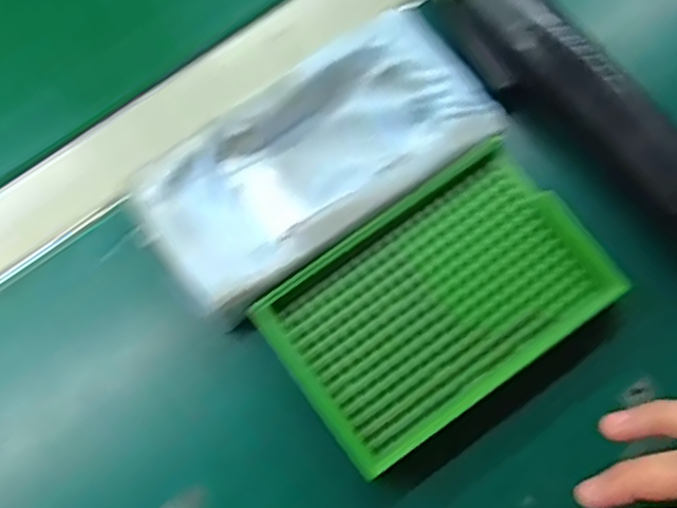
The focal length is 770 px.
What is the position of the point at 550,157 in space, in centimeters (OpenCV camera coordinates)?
(10.2, -4.6, 37.0)

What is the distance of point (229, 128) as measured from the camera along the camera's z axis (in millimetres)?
356

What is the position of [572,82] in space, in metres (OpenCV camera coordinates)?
(0.109, -0.079, 0.357)

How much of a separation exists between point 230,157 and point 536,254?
0.146 m

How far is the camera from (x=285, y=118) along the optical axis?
0.364m

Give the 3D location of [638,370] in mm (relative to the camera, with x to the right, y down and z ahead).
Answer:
(142, 55, 362)

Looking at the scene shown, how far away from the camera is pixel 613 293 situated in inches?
13.08

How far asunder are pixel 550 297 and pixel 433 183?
2.91 inches

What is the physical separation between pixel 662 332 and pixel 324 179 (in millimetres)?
173

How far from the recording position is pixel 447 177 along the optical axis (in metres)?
0.357

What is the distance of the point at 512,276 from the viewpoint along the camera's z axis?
348mm

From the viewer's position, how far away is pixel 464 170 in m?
0.357

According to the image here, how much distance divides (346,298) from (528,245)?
0.086 meters

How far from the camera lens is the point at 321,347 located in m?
0.344

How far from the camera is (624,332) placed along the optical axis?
361 mm

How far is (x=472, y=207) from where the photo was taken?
0.358 metres

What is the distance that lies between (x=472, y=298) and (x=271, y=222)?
0.319 ft
